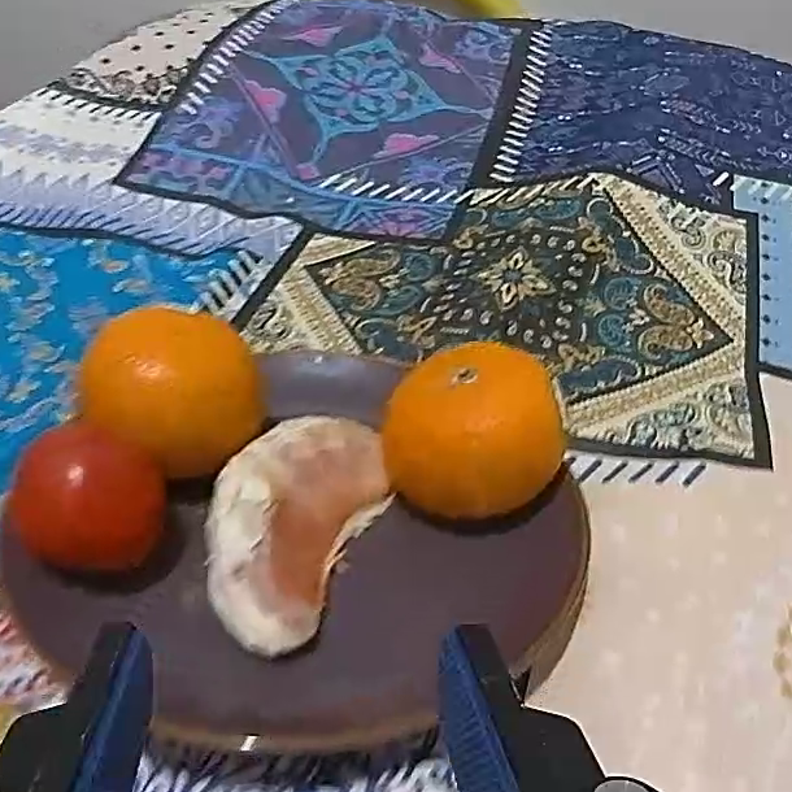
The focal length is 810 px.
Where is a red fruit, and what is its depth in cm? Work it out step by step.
Location: (85, 492)
Edge pixels: (14, 476), (163, 526)
Size in the image = √((163 − 14)² + (526 − 476)²) = 157 px
True size ≈ 4.9 cm
Depth = focal length × true size ÷ size in the image = 810 × 4.9 ÷ 157 = 25.3 cm
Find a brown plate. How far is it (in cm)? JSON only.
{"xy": [358, 686], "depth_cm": 21.1}
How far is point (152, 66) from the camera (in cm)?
49.0
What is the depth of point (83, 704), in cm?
9.1
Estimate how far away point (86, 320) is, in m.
0.372
